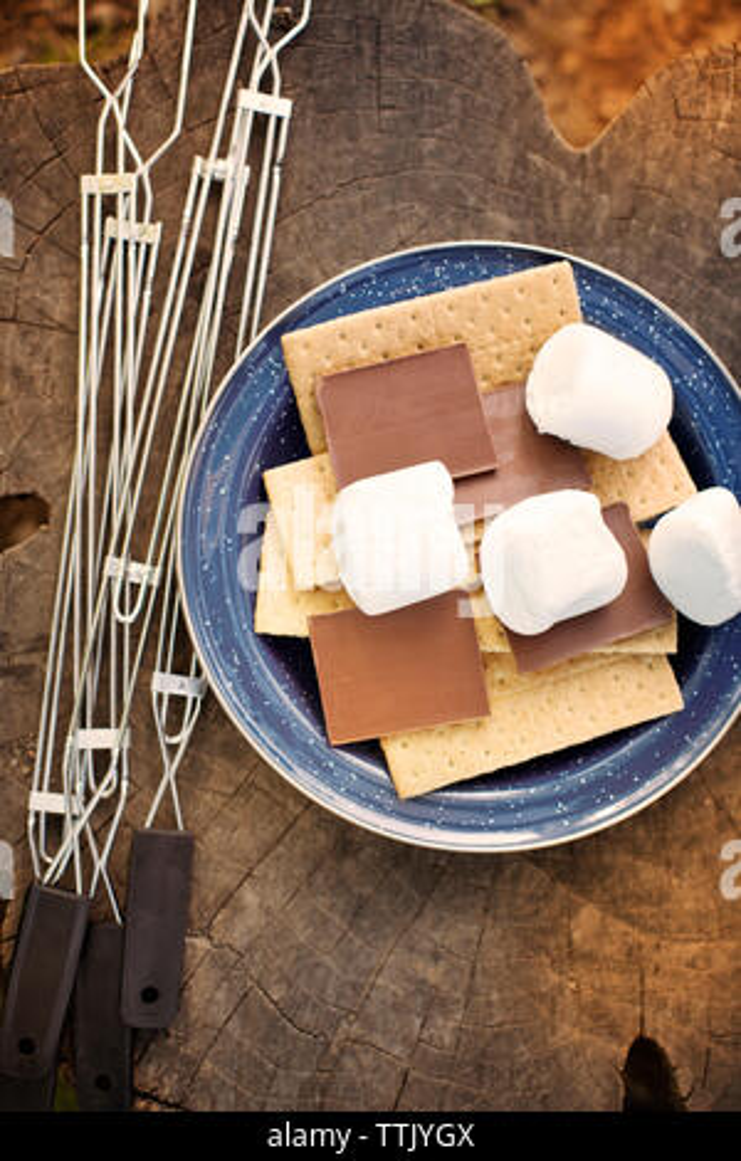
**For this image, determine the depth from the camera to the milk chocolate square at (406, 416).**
Approximately 0.596 m

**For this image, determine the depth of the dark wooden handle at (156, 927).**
Approximately 0.625 m

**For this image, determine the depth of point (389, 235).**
Approximately 0.633 m

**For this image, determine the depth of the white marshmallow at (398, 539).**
Approximately 0.575 m

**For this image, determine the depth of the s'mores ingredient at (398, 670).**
Approximately 0.601 m

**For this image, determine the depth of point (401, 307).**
Approximately 0.600 m

